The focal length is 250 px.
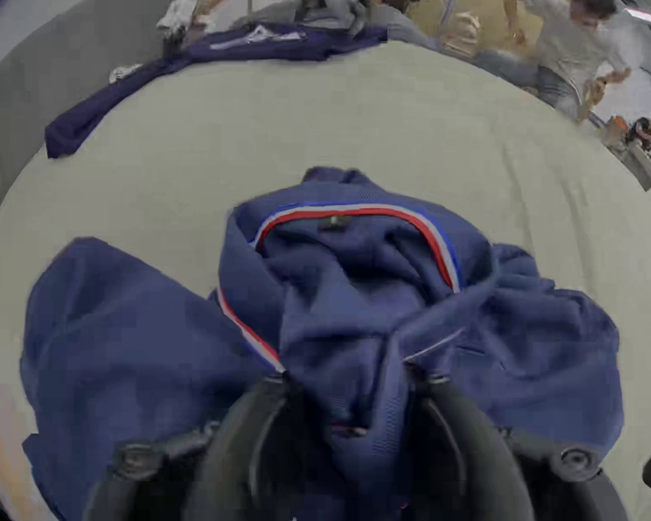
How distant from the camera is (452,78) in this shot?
40.8 cm

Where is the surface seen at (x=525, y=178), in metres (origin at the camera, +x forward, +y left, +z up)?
(0.232, -0.251, 0.106)

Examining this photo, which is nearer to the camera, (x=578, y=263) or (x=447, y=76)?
(x=578, y=263)

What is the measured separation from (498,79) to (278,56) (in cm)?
66.8

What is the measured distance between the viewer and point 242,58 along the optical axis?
1.361 ft

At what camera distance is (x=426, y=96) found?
322 millimetres

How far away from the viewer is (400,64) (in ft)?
1.371

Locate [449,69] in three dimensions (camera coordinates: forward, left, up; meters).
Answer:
(0.454, -0.297, 0.494)

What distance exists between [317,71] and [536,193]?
40.2cm

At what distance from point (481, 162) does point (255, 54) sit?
51.2 cm

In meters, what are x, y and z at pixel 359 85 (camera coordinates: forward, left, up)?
(0.324, -0.044, 0.275)

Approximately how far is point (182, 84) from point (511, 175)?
583mm

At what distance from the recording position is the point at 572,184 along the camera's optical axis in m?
0.238

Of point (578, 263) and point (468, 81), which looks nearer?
point (578, 263)

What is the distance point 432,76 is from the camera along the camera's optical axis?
391mm

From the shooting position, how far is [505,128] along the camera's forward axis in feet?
0.975

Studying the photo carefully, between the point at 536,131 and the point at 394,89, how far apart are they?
307 millimetres

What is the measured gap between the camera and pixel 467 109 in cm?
31.5

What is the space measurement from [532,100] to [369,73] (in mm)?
583

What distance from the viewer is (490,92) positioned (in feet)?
1.316
